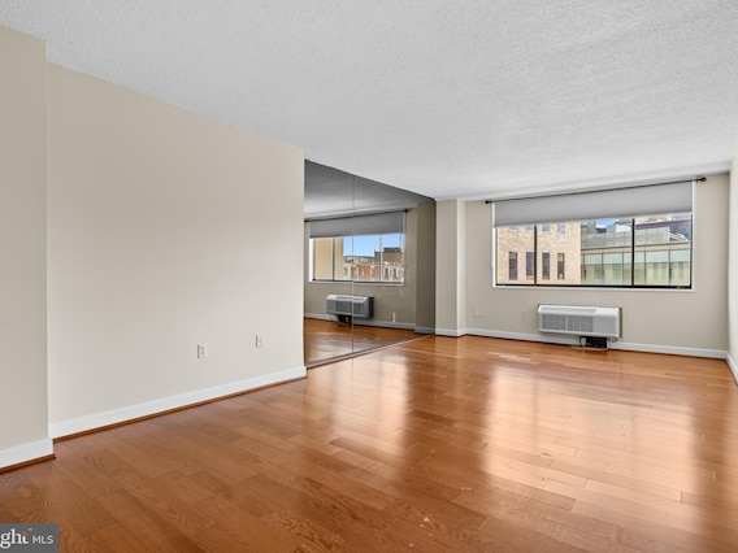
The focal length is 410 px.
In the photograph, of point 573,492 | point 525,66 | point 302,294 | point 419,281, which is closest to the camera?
point 573,492

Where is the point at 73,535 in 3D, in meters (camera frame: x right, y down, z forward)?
(-1.25, 1.10, 1.81)

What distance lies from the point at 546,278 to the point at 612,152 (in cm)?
262

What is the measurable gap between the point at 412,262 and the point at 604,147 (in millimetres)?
3321

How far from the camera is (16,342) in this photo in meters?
2.47

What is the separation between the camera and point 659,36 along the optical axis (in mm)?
2278

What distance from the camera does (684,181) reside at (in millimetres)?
5342

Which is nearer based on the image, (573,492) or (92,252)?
(573,492)

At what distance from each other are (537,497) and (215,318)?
2.87 meters

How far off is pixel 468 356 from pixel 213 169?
3.83 meters

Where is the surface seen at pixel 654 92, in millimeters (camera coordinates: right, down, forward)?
(2107, -1357, 2981)

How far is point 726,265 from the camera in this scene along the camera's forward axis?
504cm

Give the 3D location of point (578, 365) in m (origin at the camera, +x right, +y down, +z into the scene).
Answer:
(2.55, 1.08, 4.94)

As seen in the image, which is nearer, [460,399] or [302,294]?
[460,399]

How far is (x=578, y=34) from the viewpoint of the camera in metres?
2.28

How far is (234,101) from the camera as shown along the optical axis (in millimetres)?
3341

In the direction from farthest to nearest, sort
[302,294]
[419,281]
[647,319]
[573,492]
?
[419,281] → [647,319] → [302,294] → [573,492]

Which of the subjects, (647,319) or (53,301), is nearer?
(53,301)

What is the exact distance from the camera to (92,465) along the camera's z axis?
246 cm

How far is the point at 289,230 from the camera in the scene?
14.4 feet

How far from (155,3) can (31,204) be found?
1377mm

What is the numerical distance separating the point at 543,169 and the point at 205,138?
4.00m

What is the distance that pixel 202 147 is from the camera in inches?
143
